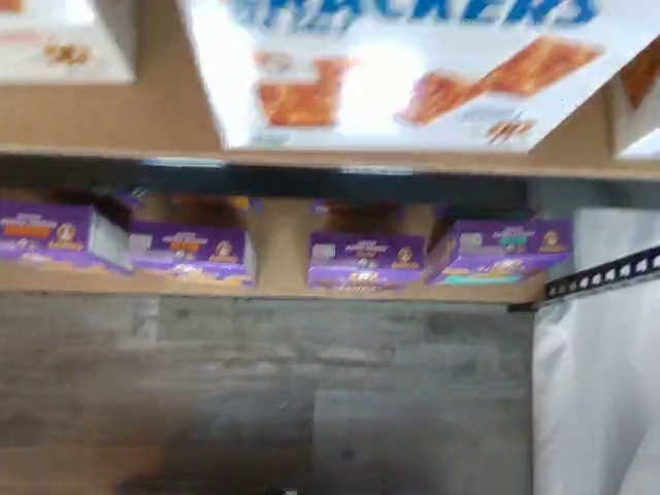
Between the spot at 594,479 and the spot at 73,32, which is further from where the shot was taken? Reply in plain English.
As for the spot at 73,32 and the spot at 594,479, the farther away is the spot at 594,479.
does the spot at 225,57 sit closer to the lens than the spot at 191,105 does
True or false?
True.
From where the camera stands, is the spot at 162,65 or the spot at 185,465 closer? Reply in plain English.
In the comparison between the spot at 162,65 and the spot at 185,465, the closer to the camera is the spot at 162,65.
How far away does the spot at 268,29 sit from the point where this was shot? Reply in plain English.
The distance from the camera to the spot at 268,29 comes out to 18.4 centimetres.
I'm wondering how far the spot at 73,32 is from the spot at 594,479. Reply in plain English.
The real-world distance between the spot at 594,479 and the spot at 73,32 is approximately 87.8 centimetres.
